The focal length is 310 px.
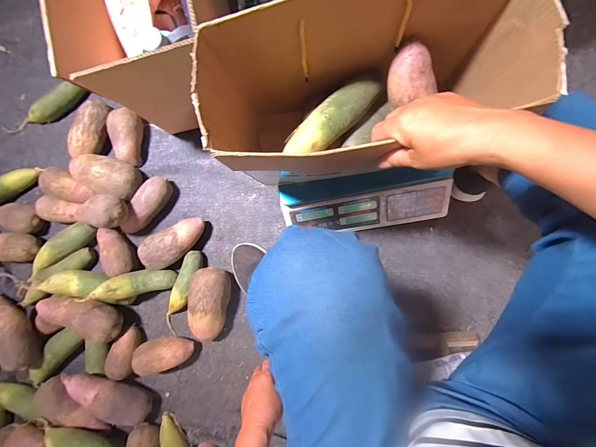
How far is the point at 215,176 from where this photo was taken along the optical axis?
28.27 inches

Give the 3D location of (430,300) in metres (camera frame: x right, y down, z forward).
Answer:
(0.281, 0.163, 0.646)

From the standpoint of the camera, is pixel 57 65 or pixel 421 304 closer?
pixel 57 65

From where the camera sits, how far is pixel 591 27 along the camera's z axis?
0.63 metres

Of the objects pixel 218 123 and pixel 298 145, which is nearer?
pixel 218 123

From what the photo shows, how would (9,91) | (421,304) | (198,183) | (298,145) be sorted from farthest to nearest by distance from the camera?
(9,91) > (198,183) > (421,304) > (298,145)

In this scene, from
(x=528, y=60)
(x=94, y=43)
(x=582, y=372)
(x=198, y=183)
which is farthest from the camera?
(x=198, y=183)

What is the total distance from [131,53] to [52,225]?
48.2 cm

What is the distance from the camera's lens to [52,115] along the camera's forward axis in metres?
0.75

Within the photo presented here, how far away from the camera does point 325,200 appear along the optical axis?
612 mm

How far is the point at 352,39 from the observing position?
0.41 metres

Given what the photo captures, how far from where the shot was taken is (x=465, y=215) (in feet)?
2.12

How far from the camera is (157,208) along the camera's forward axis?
692 mm

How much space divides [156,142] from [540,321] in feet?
2.59

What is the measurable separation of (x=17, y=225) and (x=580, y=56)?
1.30 meters

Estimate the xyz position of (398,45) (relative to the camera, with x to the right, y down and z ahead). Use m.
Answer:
(0.140, -0.246, 0.423)

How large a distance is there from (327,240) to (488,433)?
10.51 inches

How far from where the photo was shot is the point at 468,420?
31.6 centimetres

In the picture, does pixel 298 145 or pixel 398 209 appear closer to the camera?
pixel 298 145

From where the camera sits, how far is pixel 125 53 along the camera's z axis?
1.950 ft

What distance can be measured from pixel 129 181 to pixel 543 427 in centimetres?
78.6

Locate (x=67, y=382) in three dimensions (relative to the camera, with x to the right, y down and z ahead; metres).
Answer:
(-0.489, 0.339, 0.649)

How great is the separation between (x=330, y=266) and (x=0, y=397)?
38.61 inches
